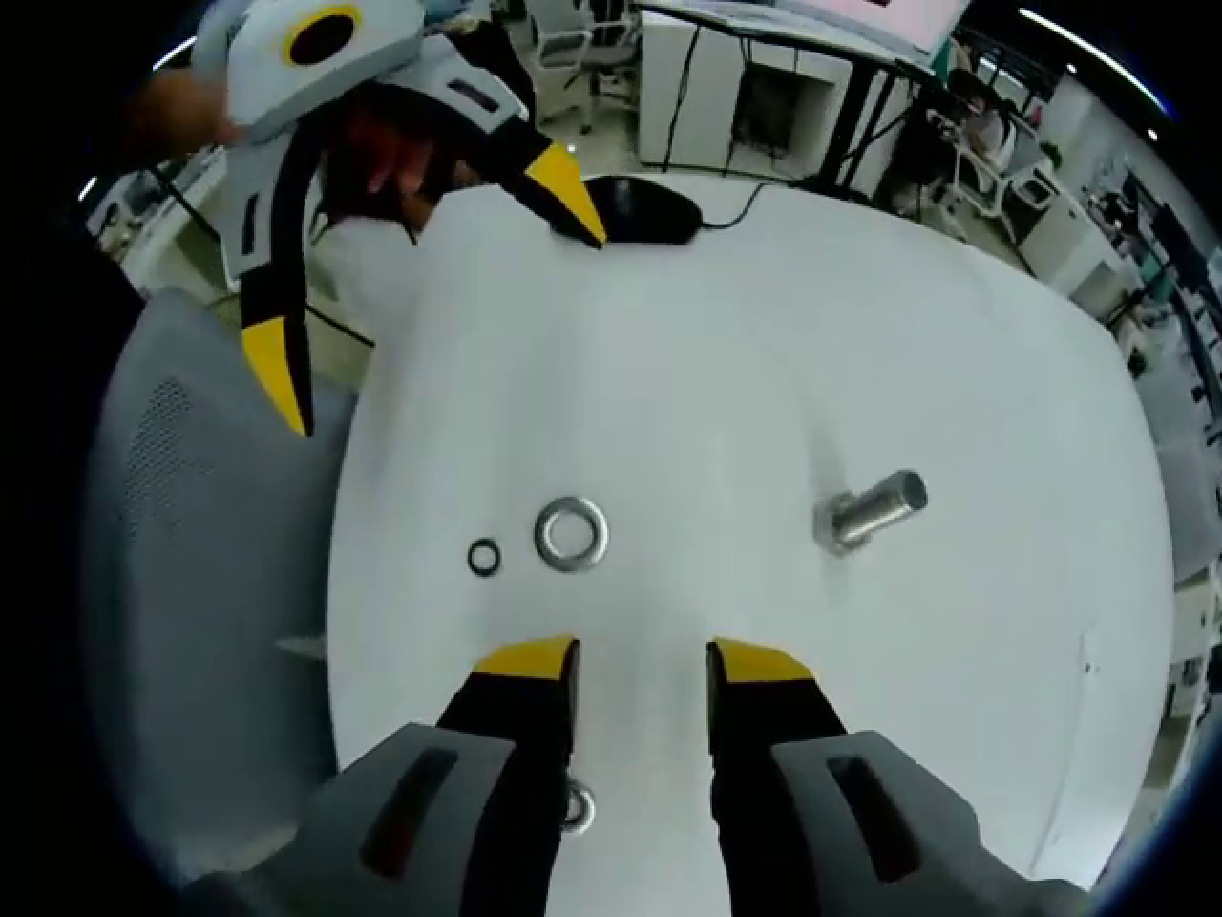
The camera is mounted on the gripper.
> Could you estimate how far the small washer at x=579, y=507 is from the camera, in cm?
19.5 centimeters
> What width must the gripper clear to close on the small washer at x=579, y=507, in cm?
3.5 centimeters
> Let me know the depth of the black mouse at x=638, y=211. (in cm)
24.5 centimeters
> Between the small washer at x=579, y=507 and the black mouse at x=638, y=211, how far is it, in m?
0.208 meters
